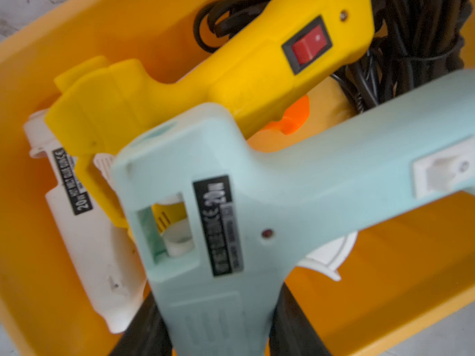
Input: Is the gripper more to the left than the yellow hot melt glue gun is? Reply YES or NO.
Output: YES
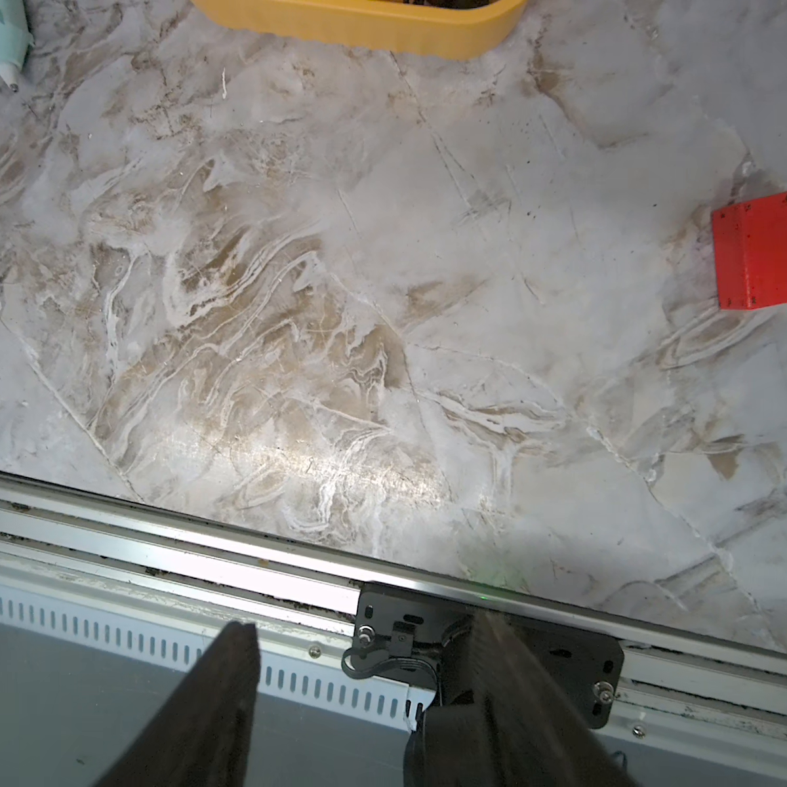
Input: Is the gripper more to the left than the red plastic block is? Reply YES or NO.
Output: YES
